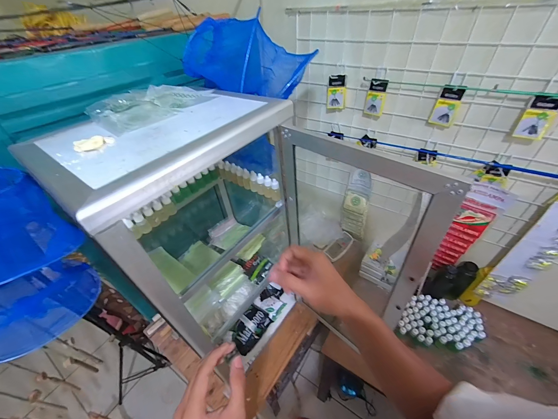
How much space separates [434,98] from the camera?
0.62 meters

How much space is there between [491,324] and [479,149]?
61.8 centimetres

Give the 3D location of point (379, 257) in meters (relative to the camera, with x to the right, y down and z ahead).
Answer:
(0.407, 0.195, 0.959)

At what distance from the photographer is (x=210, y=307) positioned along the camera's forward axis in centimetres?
57.9

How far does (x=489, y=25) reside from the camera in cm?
49.4

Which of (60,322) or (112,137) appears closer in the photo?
(112,137)

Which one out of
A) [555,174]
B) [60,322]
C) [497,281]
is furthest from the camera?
[497,281]

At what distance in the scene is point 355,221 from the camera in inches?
37.63

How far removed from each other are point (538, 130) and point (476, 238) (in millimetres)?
337

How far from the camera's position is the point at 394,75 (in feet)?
2.09

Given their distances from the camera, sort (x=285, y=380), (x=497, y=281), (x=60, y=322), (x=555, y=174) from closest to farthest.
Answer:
(x=60, y=322) < (x=555, y=174) < (x=497, y=281) < (x=285, y=380)

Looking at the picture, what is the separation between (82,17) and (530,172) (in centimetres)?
123.7

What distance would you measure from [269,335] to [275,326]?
3.2 centimetres

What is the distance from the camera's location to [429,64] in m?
0.59

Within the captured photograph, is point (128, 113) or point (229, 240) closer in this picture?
point (128, 113)

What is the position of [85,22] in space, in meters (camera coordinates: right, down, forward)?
(-0.539, -0.521, 0.661)

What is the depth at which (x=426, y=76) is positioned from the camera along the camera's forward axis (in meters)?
0.60

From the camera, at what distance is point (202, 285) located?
0.56 metres

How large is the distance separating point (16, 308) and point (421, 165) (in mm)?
1002

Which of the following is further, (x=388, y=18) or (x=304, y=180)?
(x=304, y=180)

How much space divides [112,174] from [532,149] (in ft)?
2.81

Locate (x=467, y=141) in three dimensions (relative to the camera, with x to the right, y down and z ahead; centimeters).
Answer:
(50.7, -18.2, 63.7)

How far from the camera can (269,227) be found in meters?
0.97
